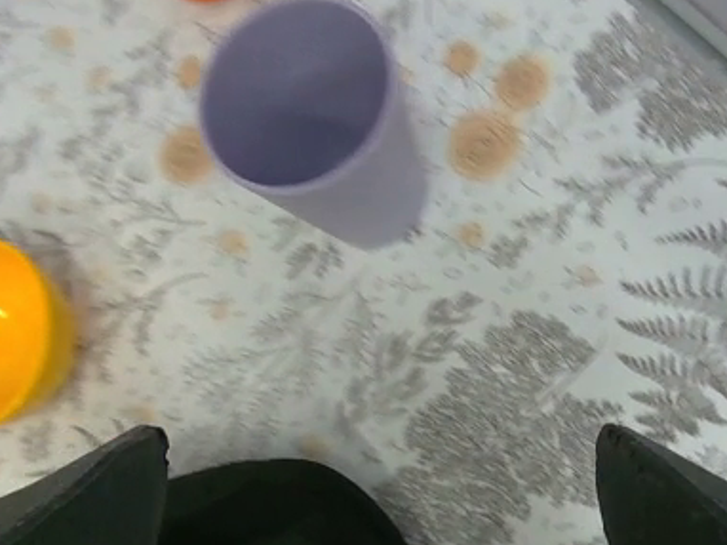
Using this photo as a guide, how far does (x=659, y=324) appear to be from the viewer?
14.70 inches

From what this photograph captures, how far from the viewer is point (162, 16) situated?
1.669ft

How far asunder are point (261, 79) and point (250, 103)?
13 millimetres

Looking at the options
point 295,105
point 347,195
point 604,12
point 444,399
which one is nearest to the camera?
point 347,195

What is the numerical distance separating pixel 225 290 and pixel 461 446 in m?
0.167

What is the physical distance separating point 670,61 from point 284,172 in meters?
0.219

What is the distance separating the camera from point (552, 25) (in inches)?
17.02

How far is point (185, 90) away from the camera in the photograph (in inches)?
19.26

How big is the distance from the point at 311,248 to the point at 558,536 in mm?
209

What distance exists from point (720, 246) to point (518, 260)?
4.02 inches

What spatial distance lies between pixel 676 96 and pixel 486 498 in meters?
0.236

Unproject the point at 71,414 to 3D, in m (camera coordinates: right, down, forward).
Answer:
(-0.178, 0.087, 0.452)

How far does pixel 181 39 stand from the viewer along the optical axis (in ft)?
1.640

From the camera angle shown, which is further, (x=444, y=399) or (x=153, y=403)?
(x=153, y=403)

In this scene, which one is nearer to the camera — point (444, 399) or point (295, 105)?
point (295, 105)

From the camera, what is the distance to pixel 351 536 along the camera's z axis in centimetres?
34.2

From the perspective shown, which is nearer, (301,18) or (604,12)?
(301,18)

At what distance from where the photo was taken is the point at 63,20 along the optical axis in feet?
1.741

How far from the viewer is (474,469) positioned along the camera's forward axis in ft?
1.245

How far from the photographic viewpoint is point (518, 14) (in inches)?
17.32

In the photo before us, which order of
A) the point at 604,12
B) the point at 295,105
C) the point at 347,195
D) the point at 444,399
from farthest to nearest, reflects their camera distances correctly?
the point at 604,12 → the point at 444,399 → the point at 295,105 → the point at 347,195

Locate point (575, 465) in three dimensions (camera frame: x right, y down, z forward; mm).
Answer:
(108, 98, 366)

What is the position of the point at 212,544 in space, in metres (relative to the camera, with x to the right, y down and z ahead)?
(-0.069, 0.124, 0.331)
